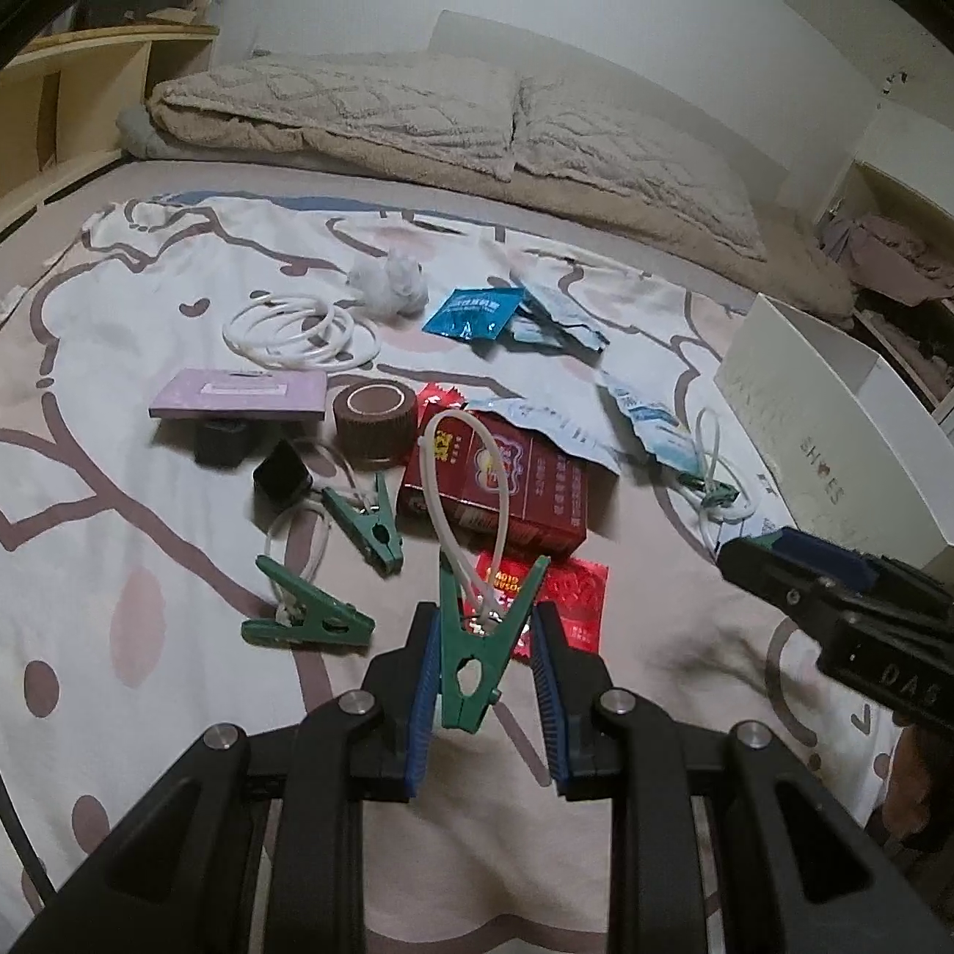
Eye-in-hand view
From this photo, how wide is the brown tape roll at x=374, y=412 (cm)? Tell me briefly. Probably around 4.0 cm.
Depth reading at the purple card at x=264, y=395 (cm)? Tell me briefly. Estimated at 20.9 cm.
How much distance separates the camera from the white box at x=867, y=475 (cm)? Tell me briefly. Roughly 24.3 cm from the viewpoint.
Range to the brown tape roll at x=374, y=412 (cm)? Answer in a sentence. I'd estimate 21.2 cm.
